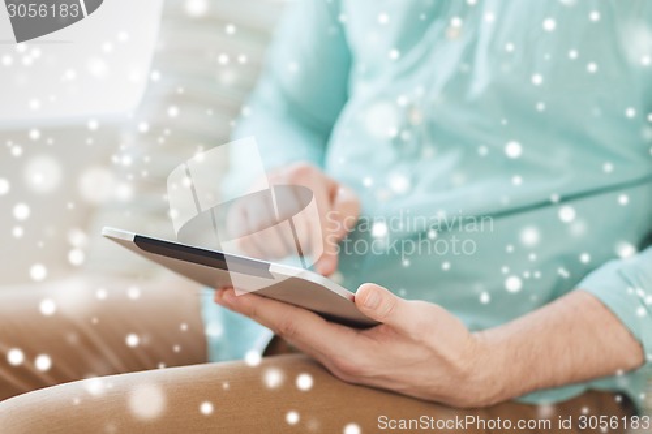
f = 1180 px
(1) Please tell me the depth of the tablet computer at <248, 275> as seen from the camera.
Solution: 78.9 cm
